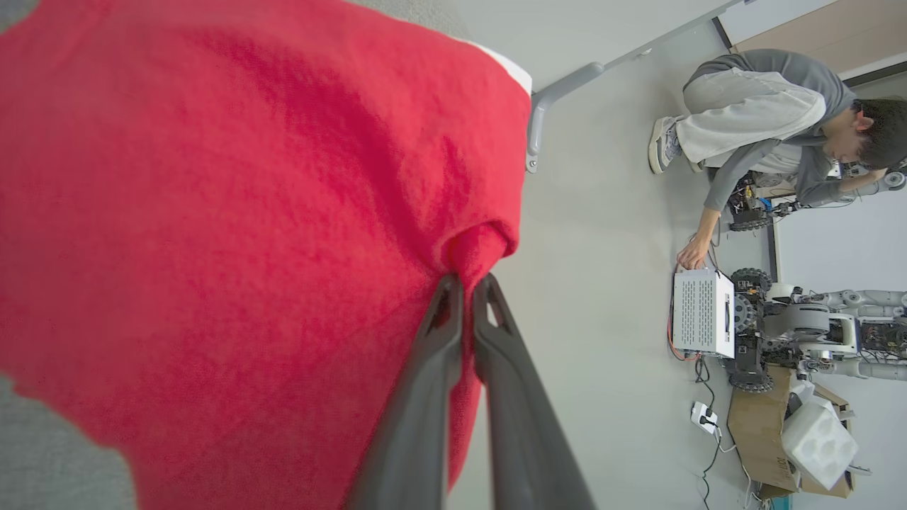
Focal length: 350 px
Input: Tell me the distance between the person and the white box. I need it in m.
Output: 0.75 metres
Input: check: width of the white box < 0.1 metres? Reply YES or NO.
Output: NO
Input: How far does the camera sit from the person? I need it in m.
Output: 1.24 metres
Input: At what distance from the camera does the white box appear? I need it in m.
Output: 1.38 metres
